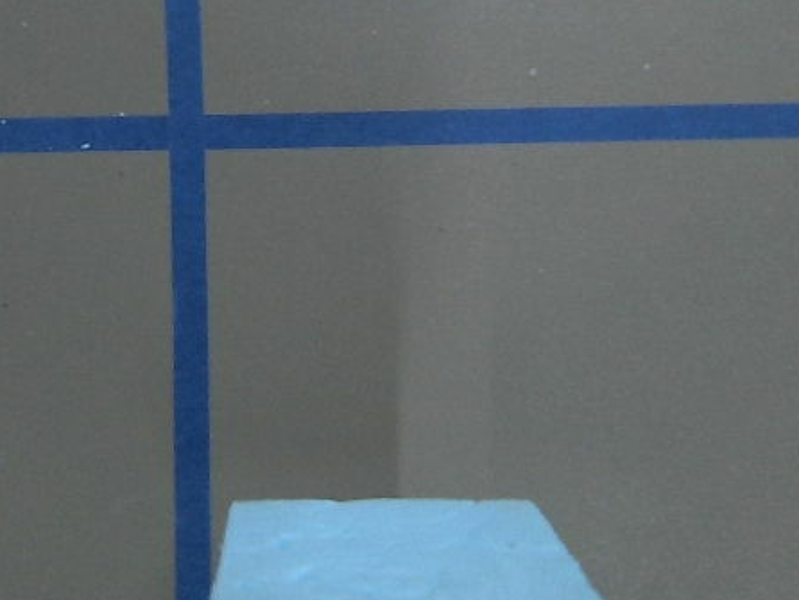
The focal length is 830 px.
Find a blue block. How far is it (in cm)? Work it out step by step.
Position in the image: (314, 570)
Edge pixels: (219, 570), (581, 570)
Size in pixels = 581 - 219 = 362 px
Actual size ≈ 6.5 cm
Distance from the camera = focal length × actual size / size in pixels = 830 × 6.5 / 362 = 14.9 cm
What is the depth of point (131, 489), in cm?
23.1
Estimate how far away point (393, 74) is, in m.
0.24
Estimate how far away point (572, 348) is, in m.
0.23
